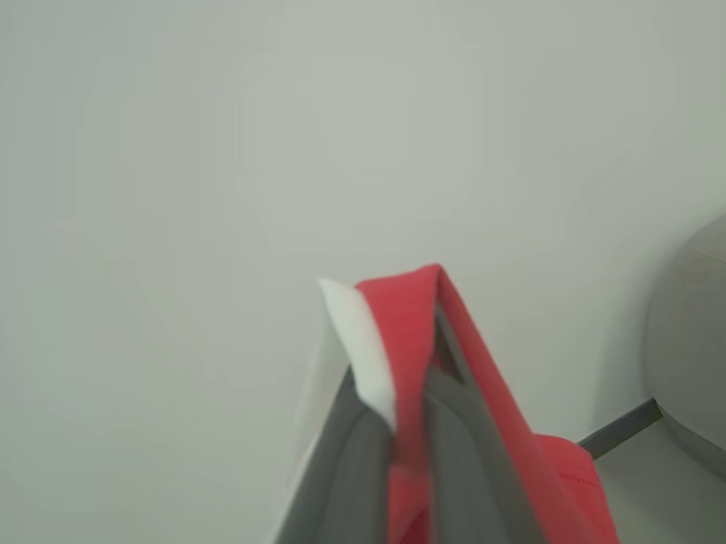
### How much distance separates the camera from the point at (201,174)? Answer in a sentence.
The depth is 38.1 cm.

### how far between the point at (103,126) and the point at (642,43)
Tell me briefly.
roughly 51.1 cm

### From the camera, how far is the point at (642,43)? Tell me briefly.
Maybe 45.1 cm.

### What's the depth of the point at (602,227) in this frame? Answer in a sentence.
It's about 52.1 cm away.

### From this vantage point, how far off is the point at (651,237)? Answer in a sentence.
The camera is 54.9 cm from the point at (651,237).

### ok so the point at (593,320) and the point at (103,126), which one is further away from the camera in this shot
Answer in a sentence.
I'd go with the point at (593,320).

